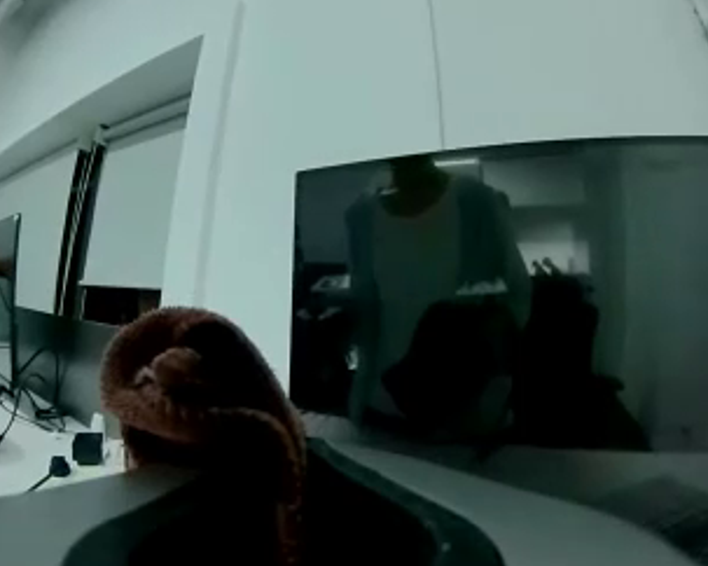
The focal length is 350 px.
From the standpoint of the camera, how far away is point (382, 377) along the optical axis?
0.315m

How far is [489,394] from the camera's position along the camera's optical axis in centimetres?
28.0

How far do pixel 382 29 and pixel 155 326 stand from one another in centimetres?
75.8

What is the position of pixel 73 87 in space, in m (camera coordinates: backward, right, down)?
(-1.012, -1.089, -0.776)

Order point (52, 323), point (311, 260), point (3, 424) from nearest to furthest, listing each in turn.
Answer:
point (311, 260), point (3, 424), point (52, 323)

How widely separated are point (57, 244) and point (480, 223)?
158.1 centimetres

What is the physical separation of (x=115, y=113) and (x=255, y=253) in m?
0.989

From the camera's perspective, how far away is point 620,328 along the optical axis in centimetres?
24.5

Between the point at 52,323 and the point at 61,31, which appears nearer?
the point at 52,323

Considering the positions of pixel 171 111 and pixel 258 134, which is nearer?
pixel 258 134

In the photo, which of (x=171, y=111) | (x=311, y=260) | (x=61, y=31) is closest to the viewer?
(x=311, y=260)

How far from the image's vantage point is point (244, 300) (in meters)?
0.648

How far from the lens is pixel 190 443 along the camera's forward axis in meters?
0.081

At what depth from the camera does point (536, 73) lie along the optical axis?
1.728 ft

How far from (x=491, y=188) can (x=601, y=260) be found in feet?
0.340

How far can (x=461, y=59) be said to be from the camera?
0.569 metres

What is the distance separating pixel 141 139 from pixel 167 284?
0.763 metres

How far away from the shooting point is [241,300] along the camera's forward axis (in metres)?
0.648

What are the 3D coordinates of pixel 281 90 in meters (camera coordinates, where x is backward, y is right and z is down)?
(-0.681, -0.147, -0.413)

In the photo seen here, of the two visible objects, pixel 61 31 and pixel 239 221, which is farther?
pixel 61 31

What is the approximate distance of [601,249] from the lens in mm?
252

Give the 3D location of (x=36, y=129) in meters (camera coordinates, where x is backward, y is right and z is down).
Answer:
(-1.092, -1.375, -0.670)

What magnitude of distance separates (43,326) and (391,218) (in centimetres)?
97.0
